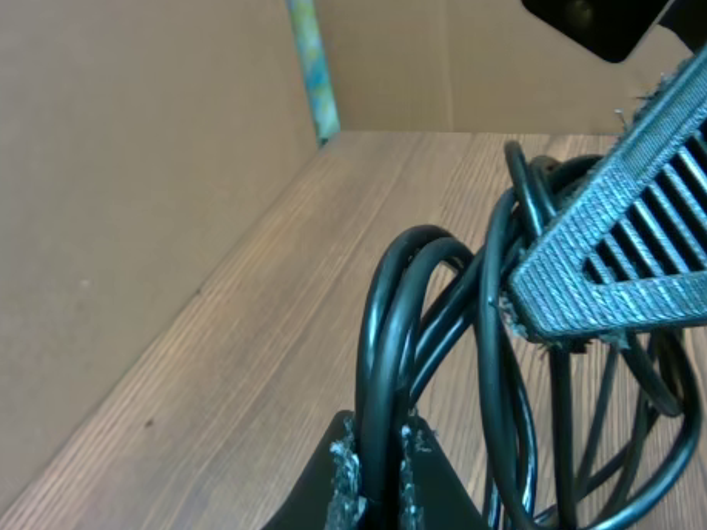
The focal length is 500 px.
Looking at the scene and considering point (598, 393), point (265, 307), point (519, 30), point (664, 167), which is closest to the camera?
point (664, 167)

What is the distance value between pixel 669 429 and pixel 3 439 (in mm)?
555

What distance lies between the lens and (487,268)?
102 millimetres

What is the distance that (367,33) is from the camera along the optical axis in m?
0.794

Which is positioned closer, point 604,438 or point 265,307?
point 604,438

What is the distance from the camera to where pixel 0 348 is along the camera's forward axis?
1.447ft

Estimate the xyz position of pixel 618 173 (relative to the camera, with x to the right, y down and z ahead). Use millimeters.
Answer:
(54, -19, 98)

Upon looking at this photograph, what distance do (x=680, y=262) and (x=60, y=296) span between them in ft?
1.687

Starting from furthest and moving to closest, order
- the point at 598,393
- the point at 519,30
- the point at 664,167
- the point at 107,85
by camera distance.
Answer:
the point at 519,30 → the point at 107,85 → the point at 598,393 → the point at 664,167

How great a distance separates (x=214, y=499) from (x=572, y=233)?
410 mm

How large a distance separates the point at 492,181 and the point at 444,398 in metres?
0.371

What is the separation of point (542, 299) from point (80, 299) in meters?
0.501

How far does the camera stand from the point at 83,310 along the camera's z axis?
1.658ft

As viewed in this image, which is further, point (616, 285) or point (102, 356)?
point (102, 356)

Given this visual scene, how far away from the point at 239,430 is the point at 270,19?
22.16 inches

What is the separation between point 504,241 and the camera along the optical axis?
10.7 centimetres

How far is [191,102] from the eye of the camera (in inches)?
23.70

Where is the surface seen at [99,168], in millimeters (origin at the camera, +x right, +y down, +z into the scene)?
(-246, -94, 504)

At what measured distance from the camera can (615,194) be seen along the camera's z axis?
98 millimetres

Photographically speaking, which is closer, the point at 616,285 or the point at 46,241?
the point at 616,285

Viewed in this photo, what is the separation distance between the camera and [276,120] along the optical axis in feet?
2.504

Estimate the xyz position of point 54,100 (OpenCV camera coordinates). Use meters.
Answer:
(-0.261, -0.144, 0.457)

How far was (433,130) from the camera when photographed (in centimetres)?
85.9
